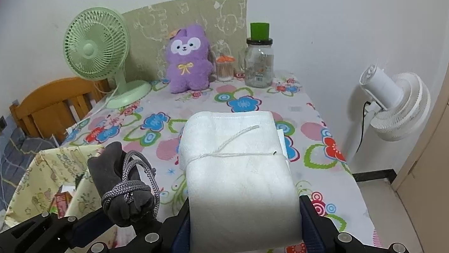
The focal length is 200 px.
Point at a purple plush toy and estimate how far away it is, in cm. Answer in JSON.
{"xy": [189, 70], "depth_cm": 50.0}
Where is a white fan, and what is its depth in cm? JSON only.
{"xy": [398, 110], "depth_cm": 50.5}
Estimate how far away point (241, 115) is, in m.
0.129
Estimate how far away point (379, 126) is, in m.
0.582
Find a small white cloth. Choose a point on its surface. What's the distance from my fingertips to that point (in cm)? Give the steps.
Where the fingertips would meet: at (249, 203), depth ≈ 12.9 cm
Small white cloth: at (243, 199), depth ≈ 10.2 cm
Forward = object depth - fingertip depth = 10.2 - 12.9 = -2.7 cm
Right of the fingertips ≈ -0.4 cm
Down from the fingertips ≈ -1.0 cm
Distance = sqrt(forward^2 + right^2 + down^2) = sqrt((-2.7)^2 + (-0.4)^2 + (-1.0)^2) = 2.9 cm
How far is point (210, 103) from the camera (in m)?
0.477
